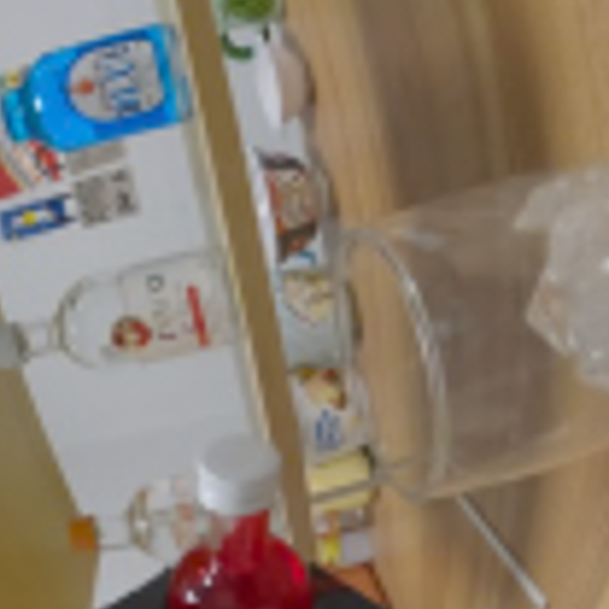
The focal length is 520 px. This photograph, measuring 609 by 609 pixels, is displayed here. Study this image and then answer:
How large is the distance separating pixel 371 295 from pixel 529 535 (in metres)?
0.26

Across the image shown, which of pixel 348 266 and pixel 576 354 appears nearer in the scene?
pixel 576 354

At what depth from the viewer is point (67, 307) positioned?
0.17 m

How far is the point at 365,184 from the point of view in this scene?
47.2 centimetres

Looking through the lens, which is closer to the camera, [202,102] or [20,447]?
[202,102]

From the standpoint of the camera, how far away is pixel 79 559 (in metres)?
0.34

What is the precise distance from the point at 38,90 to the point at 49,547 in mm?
294

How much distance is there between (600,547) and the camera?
216mm

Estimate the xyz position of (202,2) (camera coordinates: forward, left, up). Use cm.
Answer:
(13.4, 2.8, 9.3)

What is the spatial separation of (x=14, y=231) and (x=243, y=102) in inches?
40.55

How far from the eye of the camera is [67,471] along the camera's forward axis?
73.54 inches

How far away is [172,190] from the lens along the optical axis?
1881 mm

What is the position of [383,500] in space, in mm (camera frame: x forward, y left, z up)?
(658, -114, -264)

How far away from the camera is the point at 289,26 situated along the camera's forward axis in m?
0.55

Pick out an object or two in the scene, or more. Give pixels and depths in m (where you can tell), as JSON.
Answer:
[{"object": "clear glass", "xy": [541, 348]}, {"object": "red-and-white label", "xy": [131, 319], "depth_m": 0.170}, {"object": "blue label", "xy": [102, 90], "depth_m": 0.146}]

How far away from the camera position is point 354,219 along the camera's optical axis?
0.54 meters

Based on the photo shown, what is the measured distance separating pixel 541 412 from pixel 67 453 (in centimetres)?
228.5

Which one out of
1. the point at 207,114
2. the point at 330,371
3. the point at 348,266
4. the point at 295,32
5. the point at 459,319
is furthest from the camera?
the point at 330,371
